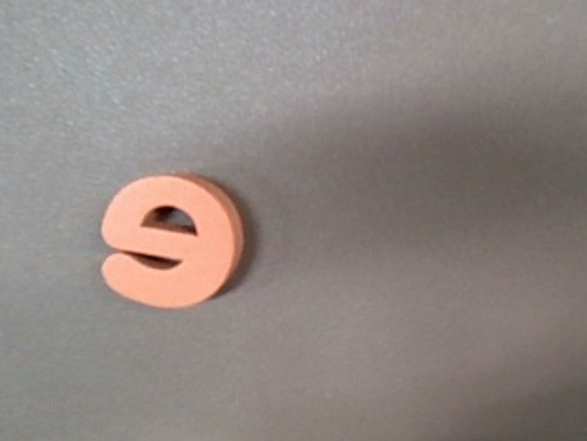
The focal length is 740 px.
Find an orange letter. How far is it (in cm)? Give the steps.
Position in the image: (173, 243)
Opposite edges: (105, 241), (245, 241)
Size in pixels = 245 - 105 = 140 px
True size ≈ 2.6 cm
Depth = focal length · true size / size in pixels = 740 · 2.6 / 140 = 13.7 cm
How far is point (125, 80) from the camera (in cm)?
14.0
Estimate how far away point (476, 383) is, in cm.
15.2
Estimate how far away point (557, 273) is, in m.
0.147
